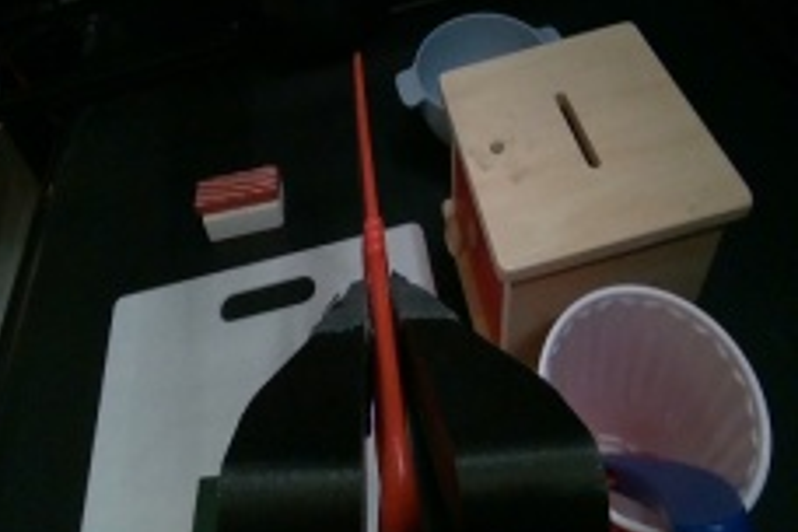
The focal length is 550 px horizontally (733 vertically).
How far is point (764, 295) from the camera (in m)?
0.402
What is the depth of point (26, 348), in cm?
46.8
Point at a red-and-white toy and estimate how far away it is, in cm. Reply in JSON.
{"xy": [239, 197], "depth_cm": 48.2}
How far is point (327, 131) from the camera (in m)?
0.561
